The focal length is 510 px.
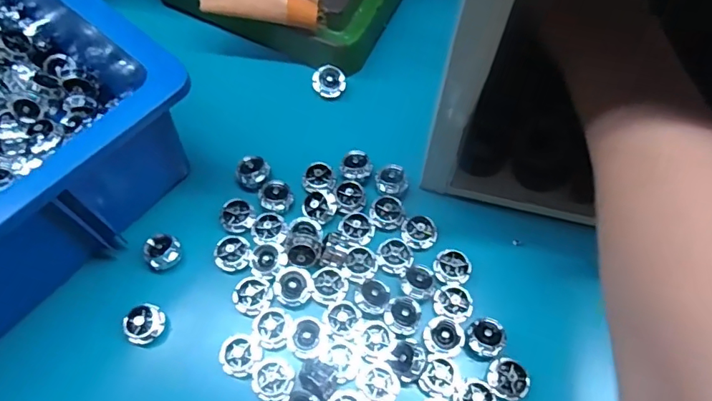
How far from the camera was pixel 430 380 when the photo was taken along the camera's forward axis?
1.040 feet

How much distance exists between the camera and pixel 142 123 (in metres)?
0.29

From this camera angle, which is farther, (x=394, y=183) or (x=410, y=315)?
(x=394, y=183)

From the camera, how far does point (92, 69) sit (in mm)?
396

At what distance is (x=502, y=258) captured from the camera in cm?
37.2

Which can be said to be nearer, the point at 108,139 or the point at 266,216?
the point at 108,139

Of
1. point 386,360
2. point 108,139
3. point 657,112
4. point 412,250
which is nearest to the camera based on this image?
point 657,112

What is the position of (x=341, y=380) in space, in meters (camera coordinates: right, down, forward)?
(-0.009, 0.113, 0.319)

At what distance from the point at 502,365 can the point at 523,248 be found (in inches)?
3.43

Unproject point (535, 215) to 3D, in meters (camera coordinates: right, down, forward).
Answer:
(0.130, 0.011, 0.370)

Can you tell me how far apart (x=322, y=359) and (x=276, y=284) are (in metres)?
0.06

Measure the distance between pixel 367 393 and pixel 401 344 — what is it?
0.119ft

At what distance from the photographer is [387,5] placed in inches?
17.38

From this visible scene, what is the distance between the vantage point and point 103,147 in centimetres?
27.7

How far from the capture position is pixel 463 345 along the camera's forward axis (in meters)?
0.33

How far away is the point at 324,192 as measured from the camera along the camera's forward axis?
14.83 inches

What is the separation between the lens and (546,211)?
367 millimetres

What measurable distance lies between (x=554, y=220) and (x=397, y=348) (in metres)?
0.15

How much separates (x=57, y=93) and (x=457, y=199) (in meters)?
0.32

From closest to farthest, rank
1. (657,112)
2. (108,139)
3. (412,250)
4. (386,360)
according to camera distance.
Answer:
(657,112) < (108,139) < (386,360) < (412,250)

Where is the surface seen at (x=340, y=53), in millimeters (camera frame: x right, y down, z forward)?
(-13, -122, 424)

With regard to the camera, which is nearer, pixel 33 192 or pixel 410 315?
pixel 33 192

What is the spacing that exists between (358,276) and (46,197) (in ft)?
0.63
